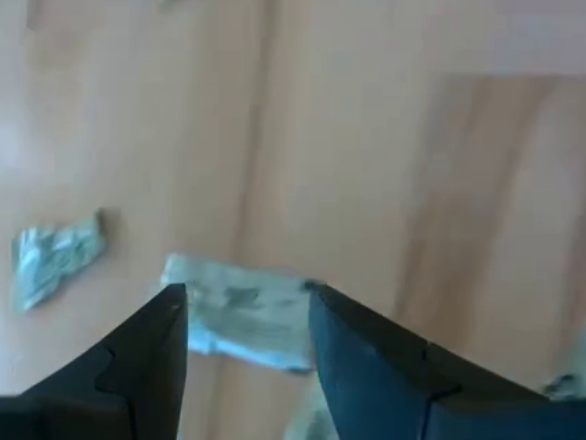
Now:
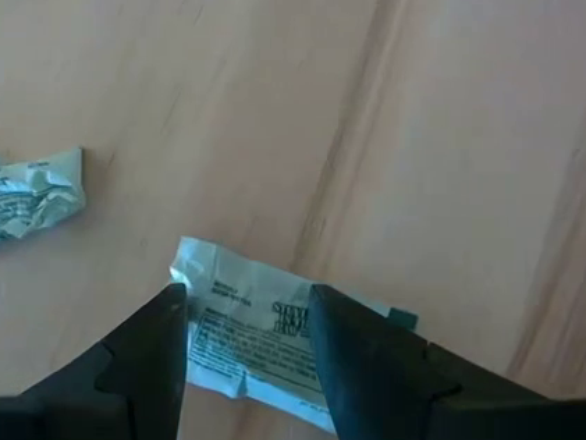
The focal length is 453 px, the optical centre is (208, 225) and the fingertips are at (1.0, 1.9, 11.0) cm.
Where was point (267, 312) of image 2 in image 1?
[223, 295]
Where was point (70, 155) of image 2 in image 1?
[90, 217]
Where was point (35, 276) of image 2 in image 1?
[88, 294]
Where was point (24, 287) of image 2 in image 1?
[84, 302]
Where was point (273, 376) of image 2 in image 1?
[230, 337]
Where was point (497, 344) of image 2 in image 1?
[382, 292]
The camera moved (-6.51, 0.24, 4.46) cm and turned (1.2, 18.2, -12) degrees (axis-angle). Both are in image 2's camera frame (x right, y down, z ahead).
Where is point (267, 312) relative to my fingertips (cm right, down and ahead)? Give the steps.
In image 1: (223, 295)
Lens distortion: small
With the camera's turn undone = (223, 295) rotated by (-1.2, -18.2, 12) degrees = (59, 294)
Parallax in x = 59 − 267 = -208 px
Pixels from centre = 59 − 208 = -149 px
Depth = (focal length × move right − pixels from centre × move ahead) / parallax = (453 × (-6.51) − (-149) × 4.46) / (-208) = (-2949.03 − (-664.54)) / (-208) = -2284.49 / (-208) = 11.0 cm
Right of the camera = (x − centre x) × depth / focal length = (267 − 208) × 11.0 / 453 = 1.4 cm
Down from the camera = (y − centre y) × depth / focal length = (312 − 225) × 11.0 / 453 = 2.1 cm
From the fingertips = (right, down, depth) − fingertips = (1.4, 2.1, 11.0) − (1.0, 1.9, 11.0) = (0.4, 0.2, 0.0) cm
Would closing now pinch that exact spot? yes
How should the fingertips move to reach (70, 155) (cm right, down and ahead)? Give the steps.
In image 1: (90, 217)
Lens distortion: small
With the camera's turn undone = (90, 217) rotated by (-1.2, -18.2, 12) degrees = (-78, 181)
Parallax in x = -78 − 70 = -148 px
Pixels from centre = -78 − 208 = -286 px
Depth = (focal length × move right − pixels from centre × move ahead) / parallax = (453 × (-6.51) − (-286) × 4.46) / (-148) = (-2949.03 − (-1275.56)) / (-148) = -1673.47 / (-148) = 11.3 cm
Right of the camera = (x − centre x) × depth / focal length = (70 − 208) × 11.3 / 453 = -3.4 cm
Down from the camera = (y − centre y) × depth / focal length = (155 − 225) × 11.3 / 453 = -1.7 cm
From the fingertips = (right, down, depth) − fingertips = (-3.4, -1.7, 11.3) − (1.0, 1.9, 11.0) = (-4.4, -3.6, 0.3) cm
Would closing now pinch that exact spot? no
